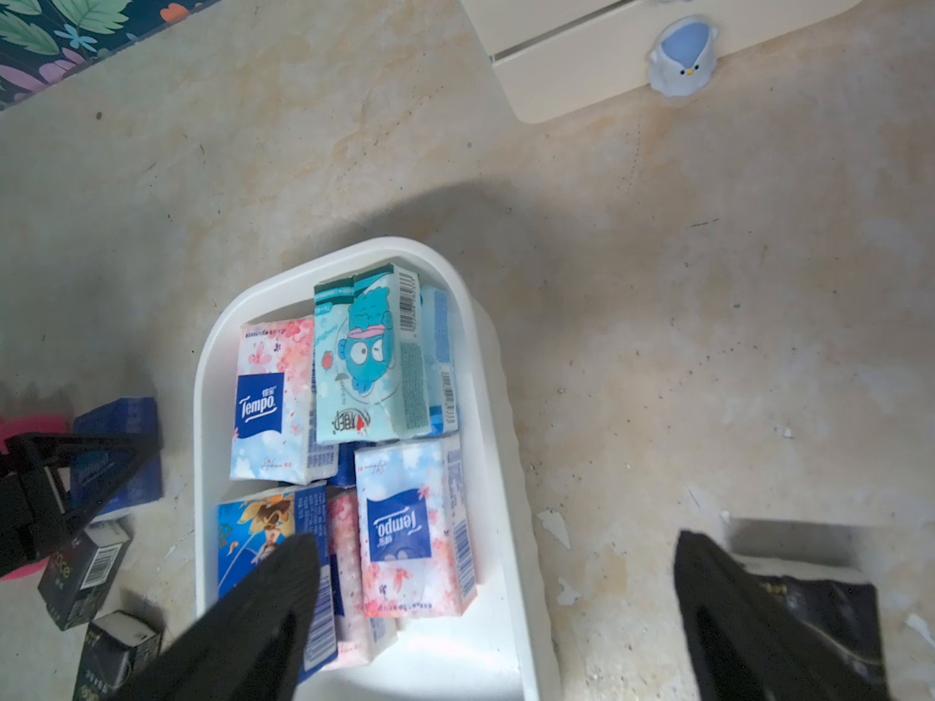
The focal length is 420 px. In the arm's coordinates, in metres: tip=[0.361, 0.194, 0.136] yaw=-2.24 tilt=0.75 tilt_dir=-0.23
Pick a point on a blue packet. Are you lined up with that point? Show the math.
Blue packet: pixel (264, 519)
Going straight down, the gripper lands at: (572, 481)
Error right in the image ≈ -0.131 m
Error up in the image ≈ -0.016 m
Image right, in the arm's axes = (cos(yaw), sin(yaw)) = (cos(-2.24), sin(-2.24)) = (-0.620, -0.784)
Image up, in the arm's axes = (-sin(yaw), cos(yaw)) = (0.784, -0.620)
Move = error right × image right + error up × image up = -0.131 × (-0.620, -0.784) + (-0.016) × (0.784, -0.620) = (0.069, 0.113) m
Goal = tip + move = (0.361, 0.194) + (0.069, 0.113) = (0.430, 0.307) m
Distance to move = √(0.069² + 0.113²) = 0.132 m
Lined up (within 0.02 m)? 0.132 ≥ 0.02, so no
